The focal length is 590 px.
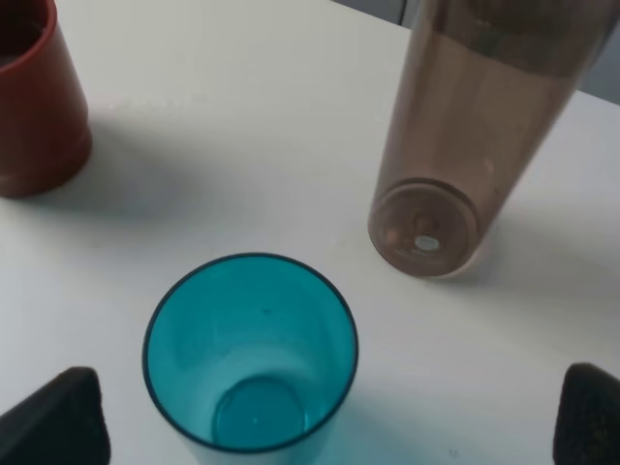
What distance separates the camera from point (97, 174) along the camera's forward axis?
1.091 ft

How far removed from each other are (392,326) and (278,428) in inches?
2.97

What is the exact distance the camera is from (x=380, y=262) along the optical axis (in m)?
0.320

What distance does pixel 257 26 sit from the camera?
0.402m

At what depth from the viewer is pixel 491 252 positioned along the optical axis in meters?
0.330

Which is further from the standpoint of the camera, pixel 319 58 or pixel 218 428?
pixel 319 58

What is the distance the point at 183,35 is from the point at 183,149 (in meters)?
0.095

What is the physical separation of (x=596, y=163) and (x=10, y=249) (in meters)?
0.339

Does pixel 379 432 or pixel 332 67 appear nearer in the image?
pixel 379 432

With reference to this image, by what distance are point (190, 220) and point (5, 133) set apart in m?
0.097

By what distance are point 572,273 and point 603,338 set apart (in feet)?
0.123

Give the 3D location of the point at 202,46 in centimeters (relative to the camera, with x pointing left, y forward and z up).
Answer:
(7.2, 38.9, 12.3)

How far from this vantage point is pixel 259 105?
0.367 metres

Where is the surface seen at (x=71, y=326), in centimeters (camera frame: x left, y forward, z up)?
(11.7, 28.9, -4.5)

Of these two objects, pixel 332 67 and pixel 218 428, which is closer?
pixel 218 428

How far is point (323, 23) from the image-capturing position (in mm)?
408

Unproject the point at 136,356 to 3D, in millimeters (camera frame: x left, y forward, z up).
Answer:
(85, 285, -58)

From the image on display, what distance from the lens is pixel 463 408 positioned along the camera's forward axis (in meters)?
0.283

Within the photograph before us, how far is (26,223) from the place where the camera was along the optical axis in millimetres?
315

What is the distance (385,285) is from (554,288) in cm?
9.2

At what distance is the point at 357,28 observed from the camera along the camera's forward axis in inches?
16.09
